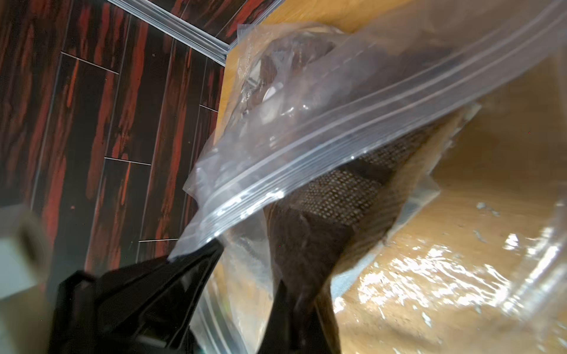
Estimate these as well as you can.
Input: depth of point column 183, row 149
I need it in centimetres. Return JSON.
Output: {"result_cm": 70.2}
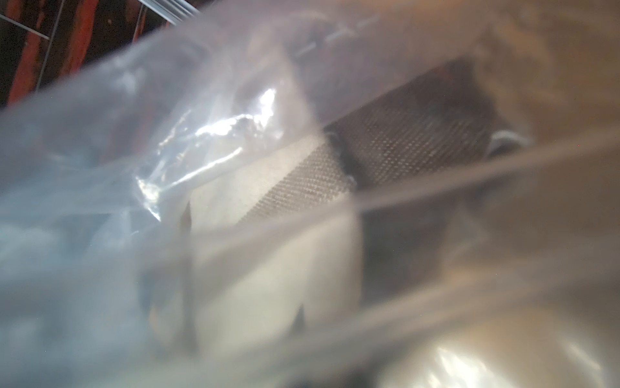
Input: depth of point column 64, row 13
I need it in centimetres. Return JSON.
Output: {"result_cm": 46.1}
